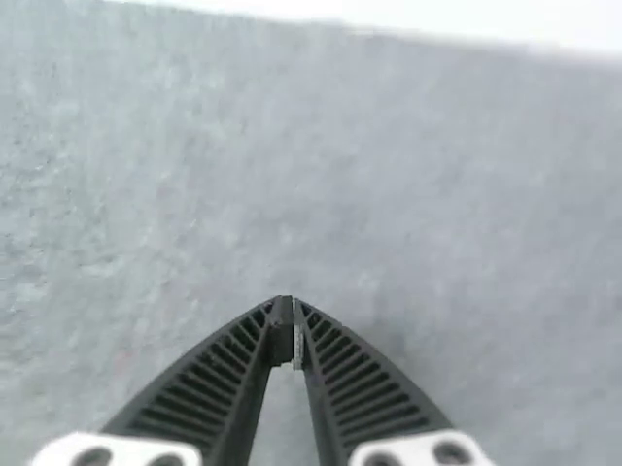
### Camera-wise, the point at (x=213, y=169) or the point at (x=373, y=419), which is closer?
point at (x=373, y=419)

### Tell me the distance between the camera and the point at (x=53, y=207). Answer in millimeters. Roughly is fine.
260

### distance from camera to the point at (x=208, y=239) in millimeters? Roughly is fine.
266

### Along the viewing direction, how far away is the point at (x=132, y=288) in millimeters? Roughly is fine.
239

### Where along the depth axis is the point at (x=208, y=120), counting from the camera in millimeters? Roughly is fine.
326

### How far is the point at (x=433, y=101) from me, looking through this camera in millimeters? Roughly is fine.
386

